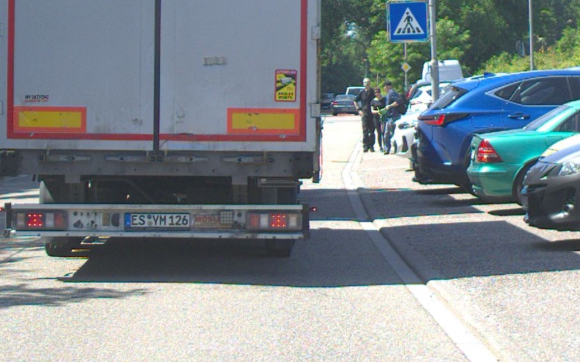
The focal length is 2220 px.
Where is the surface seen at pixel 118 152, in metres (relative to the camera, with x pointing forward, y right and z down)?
(16.84, -1.31, -0.21)

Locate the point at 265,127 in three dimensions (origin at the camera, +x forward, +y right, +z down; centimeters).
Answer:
(1685, -19, -41)

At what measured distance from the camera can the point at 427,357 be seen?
13.0 meters

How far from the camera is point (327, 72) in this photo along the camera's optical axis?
1696 cm

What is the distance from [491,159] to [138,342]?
1287 cm

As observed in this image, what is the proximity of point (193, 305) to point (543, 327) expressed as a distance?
3316 mm

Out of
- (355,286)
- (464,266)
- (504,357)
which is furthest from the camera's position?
(464,266)

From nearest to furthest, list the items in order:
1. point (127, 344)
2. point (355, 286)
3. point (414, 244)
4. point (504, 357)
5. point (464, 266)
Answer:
point (504, 357), point (127, 344), point (355, 286), point (464, 266), point (414, 244)

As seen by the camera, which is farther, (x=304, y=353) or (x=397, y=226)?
(x=397, y=226)

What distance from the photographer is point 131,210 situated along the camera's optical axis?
19716mm

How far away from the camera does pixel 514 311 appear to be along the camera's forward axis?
15279 mm

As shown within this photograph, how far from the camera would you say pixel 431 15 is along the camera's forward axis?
4327 cm

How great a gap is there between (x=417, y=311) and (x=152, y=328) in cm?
210

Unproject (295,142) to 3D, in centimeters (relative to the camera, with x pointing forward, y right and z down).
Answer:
(1682, 4, -29)

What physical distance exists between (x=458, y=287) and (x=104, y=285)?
2.80 metres

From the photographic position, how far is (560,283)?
1744cm

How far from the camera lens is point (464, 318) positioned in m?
15.1

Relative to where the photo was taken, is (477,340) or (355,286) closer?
(477,340)

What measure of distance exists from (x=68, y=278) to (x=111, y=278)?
0.39m

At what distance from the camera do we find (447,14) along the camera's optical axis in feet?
141

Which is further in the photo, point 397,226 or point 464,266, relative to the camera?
point 397,226

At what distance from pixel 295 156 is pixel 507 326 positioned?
3126mm

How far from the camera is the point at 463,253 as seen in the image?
2127cm
